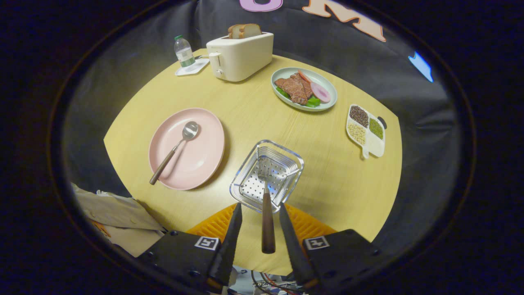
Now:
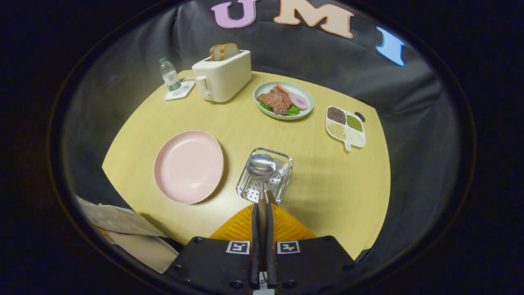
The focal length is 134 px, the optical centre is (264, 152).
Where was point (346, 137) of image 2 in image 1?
[365, 142]
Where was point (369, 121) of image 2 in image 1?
[391, 130]
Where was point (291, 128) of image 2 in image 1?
[308, 121]
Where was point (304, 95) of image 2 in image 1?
[328, 87]
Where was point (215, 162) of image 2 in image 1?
[215, 145]
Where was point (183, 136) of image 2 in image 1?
[186, 114]
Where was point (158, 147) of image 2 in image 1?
[159, 124]
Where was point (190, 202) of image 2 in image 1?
[183, 188]
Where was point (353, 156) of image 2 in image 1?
[367, 164]
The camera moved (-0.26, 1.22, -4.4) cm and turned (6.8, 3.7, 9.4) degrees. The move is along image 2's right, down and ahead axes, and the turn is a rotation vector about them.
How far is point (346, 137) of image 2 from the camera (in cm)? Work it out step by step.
In image 1: (365, 142)
Lens distortion: too large to triangulate
Depth ≈ 35.5 cm
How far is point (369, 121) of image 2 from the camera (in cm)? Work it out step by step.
In image 1: (391, 130)
Lens distortion: too large to triangulate
Depth ≈ 42.0 cm
